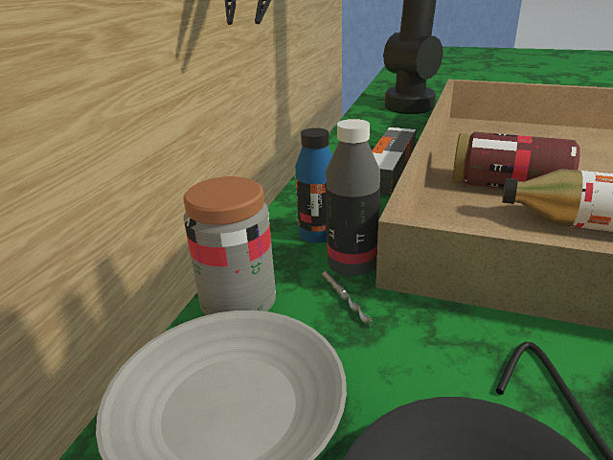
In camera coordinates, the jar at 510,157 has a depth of 23.5 inches.
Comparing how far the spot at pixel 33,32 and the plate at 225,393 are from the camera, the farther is the spot at pixel 33,32.
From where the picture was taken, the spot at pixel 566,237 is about 20.8 inches away.
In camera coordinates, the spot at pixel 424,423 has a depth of 12.3 inches.
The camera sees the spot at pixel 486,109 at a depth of 35.6 inches.
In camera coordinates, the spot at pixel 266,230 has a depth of 15.9 inches.
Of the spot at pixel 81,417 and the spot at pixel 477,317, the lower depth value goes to the spot at pixel 477,317.
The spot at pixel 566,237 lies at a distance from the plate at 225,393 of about 16.2 inches.
